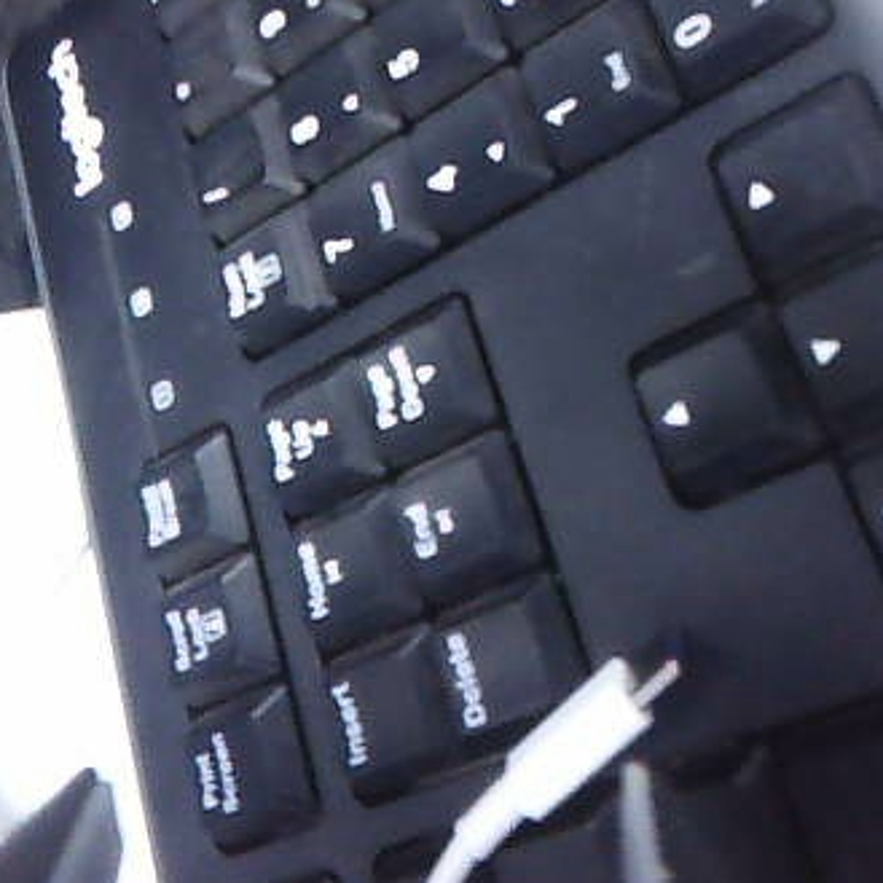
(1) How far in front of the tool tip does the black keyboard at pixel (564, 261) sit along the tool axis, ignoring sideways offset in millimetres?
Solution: 67 mm
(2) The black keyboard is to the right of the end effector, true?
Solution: yes
